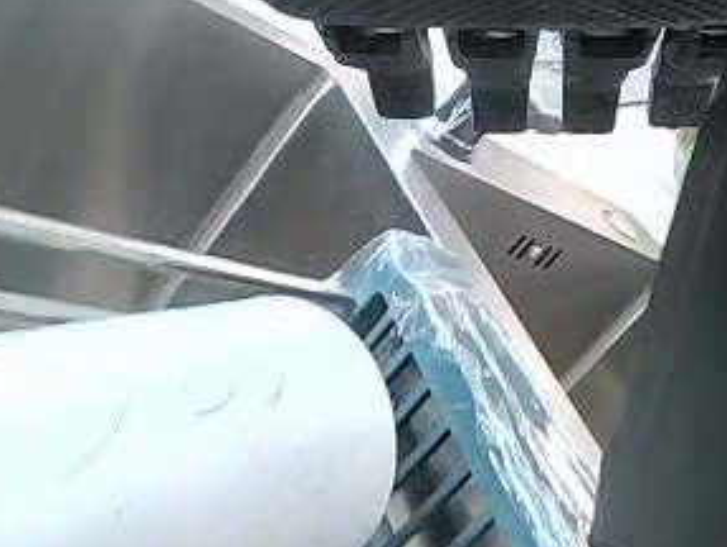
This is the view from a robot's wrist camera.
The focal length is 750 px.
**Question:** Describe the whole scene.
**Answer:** A smooth white rounded object lies in the lower left, next to a blue slotted piece with a shiny edge. Behind them are brushed metal surfaces, one with a few short dark slots. Black gripper parts hang down at the top, and a dark shape fills the right edge.

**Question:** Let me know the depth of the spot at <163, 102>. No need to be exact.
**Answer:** Somewhere near 410 mm.

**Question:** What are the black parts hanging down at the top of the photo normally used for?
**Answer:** Gripping objects

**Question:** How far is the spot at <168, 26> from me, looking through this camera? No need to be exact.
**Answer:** About 389 mm.

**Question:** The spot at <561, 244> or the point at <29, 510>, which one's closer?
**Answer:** the point at <29, 510>

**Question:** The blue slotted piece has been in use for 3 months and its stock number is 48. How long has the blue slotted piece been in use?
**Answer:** 3 months

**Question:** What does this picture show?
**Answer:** It shows a close view of a white rounded object and a blue slotted piece in front of metal surfaces, with black gripper parts above.

